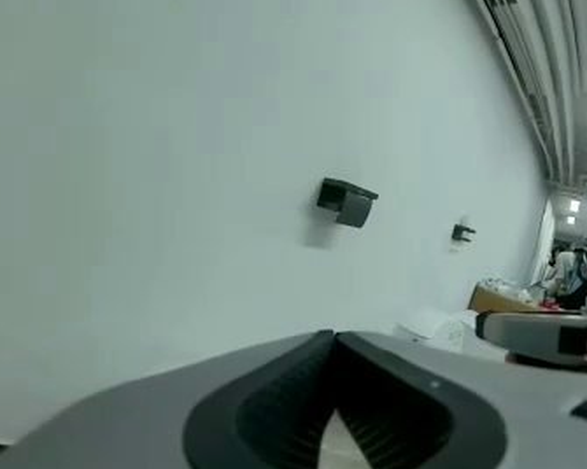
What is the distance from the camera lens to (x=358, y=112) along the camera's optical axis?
865 mm

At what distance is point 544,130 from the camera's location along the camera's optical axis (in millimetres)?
2204

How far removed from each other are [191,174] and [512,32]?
236.3 cm

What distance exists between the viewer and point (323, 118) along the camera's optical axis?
2.621 feet

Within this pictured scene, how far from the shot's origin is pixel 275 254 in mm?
847

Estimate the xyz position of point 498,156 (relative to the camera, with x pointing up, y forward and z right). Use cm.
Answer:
(62.1, 171.3, 167.2)

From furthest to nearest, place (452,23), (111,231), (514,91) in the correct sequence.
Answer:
(514,91), (452,23), (111,231)

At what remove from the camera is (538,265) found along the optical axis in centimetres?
395.8

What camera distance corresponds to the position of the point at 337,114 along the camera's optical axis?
2.692ft

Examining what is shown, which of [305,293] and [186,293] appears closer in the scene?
[186,293]

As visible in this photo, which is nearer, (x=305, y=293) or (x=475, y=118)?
(x=305, y=293)

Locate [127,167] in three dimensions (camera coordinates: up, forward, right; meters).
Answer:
(0.148, 0.567, -0.391)

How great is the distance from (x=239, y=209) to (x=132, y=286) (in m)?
0.35

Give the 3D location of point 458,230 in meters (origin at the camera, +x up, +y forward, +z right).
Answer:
(0.011, 1.512, 1.062)

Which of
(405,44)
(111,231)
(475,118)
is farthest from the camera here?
(475,118)

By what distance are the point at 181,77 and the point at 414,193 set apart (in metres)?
1.06

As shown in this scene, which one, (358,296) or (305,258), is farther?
(358,296)

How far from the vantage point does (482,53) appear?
4.148 ft

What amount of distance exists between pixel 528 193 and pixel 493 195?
154.9cm

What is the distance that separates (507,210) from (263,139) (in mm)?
2622

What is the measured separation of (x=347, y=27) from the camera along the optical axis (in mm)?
738

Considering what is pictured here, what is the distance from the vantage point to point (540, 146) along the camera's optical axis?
255.9 centimetres

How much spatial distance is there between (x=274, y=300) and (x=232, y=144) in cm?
51.4
